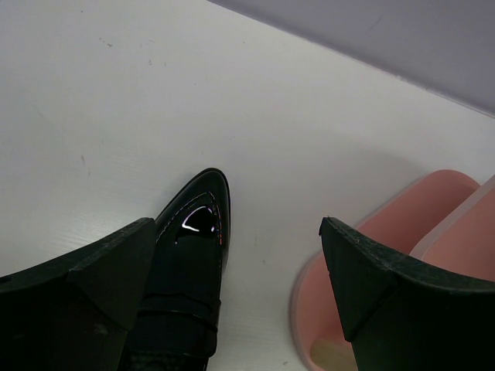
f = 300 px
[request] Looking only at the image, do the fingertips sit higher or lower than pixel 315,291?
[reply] higher
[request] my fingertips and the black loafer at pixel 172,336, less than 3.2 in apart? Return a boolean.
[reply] false
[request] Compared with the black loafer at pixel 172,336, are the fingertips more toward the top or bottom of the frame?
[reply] top
